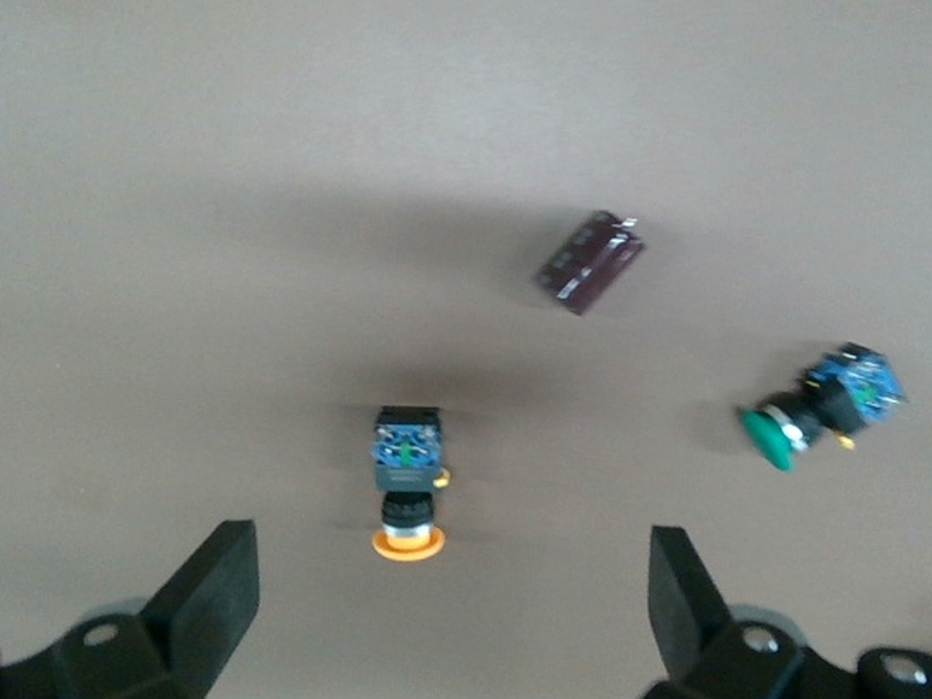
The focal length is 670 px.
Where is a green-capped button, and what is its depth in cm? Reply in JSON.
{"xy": [810, 409], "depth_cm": 36.1}
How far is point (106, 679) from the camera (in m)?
0.096
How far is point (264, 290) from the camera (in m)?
0.364
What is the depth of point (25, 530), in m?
0.388
